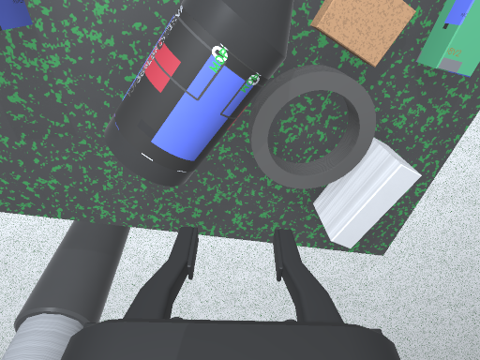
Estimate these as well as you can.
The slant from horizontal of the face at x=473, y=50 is 0 deg.
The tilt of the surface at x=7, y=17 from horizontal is 90 deg.
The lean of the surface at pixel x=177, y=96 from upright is 74 deg.
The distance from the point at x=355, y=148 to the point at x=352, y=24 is 10 cm.
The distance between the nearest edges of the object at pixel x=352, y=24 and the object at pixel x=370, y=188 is 6 cm.
